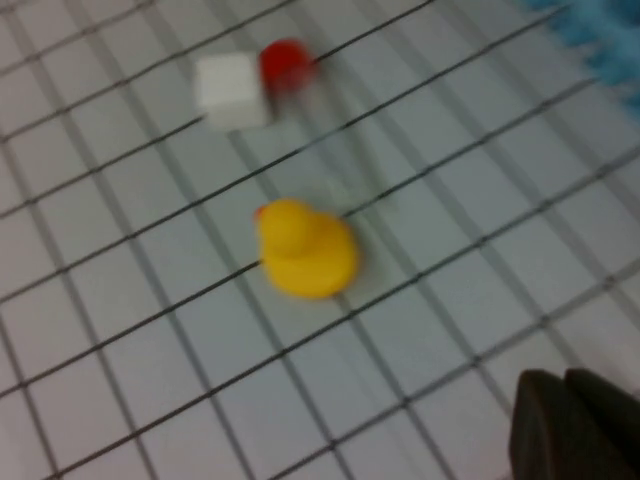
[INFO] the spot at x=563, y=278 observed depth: 32.0cm
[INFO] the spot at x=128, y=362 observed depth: 31.7cm
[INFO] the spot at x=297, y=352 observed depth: 31.4cm
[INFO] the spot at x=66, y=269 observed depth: 34.2cm
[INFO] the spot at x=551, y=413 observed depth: 9.4cm
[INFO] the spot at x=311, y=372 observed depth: 30.9cm
